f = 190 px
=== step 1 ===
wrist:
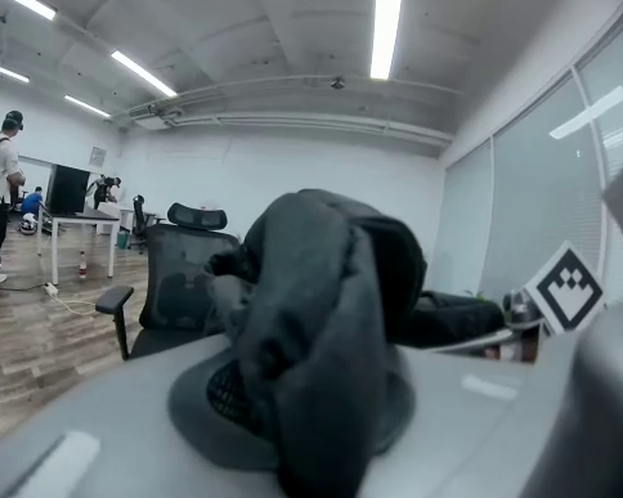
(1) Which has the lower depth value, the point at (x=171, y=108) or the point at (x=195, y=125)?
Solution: The point at (x=171, y=108) is closer.
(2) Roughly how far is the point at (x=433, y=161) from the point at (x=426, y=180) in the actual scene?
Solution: Roughly 1.2 feet in a straight line.
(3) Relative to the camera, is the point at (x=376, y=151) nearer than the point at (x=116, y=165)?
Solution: yes
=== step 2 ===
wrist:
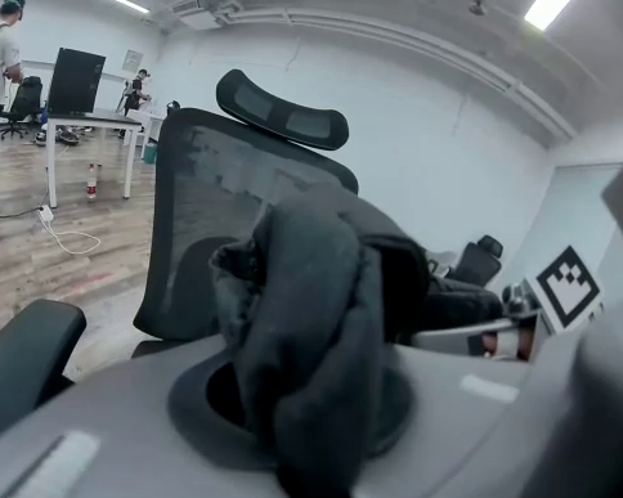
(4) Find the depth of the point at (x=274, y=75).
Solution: Depth: 7.6 feet.
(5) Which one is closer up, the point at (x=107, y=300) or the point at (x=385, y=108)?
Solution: The point at (x=107, y=300) is closer.
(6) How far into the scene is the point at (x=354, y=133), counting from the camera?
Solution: It's about 7.6 feet away.
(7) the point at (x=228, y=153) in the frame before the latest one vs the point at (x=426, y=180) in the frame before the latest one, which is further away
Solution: The point at (x=228, y=153) in the frame before the latest one, by depth.
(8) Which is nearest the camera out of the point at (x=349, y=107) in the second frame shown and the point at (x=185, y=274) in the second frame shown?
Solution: Closer: the point at (x=185, y=274) in the second frame shown
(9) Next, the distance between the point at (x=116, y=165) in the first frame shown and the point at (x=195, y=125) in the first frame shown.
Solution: Straight line: 10.7 feet.
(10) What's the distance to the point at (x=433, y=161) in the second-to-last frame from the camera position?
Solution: It's about 9.4 feet away.
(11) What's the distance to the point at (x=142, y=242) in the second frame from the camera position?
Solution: Estimated at 3.6 feet.
